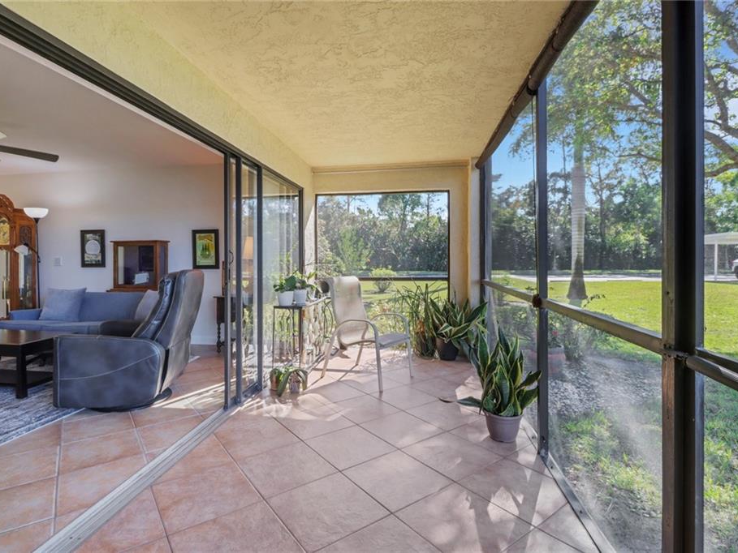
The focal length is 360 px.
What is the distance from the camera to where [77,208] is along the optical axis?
17.0 feet

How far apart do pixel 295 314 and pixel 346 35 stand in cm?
255

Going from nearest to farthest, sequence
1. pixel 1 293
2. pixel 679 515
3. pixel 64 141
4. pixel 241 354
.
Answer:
1. pixel 679 515
2. pixel 241 354
3. pixel 64 141
4. pixel 1 293

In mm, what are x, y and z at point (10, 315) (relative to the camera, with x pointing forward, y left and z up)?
(4319, 4393, -482)

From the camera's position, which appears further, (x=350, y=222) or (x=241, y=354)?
(x=350, y=222)

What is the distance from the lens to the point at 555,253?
202 cm

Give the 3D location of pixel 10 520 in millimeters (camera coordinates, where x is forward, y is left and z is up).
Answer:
(1556, 1583, -1077)

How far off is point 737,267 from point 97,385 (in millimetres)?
3525

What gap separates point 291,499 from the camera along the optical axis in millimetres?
1734

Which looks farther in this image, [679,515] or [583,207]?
[583,207]

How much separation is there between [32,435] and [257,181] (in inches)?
95.6

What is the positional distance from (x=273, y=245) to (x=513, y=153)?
2.32 metres

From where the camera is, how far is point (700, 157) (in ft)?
3.23

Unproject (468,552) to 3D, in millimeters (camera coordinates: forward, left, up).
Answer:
(1433, -384, -1077)

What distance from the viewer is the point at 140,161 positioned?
4713 mm

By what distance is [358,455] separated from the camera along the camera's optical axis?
2.15 m

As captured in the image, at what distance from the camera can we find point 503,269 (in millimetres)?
3429

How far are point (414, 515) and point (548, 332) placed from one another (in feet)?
3.89

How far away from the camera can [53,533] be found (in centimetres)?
148

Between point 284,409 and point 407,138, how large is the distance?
2.79 m

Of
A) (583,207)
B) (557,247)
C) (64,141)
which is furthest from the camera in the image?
(64,141)

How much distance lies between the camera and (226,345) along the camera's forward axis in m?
2.77

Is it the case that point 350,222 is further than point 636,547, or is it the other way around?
point 350,222
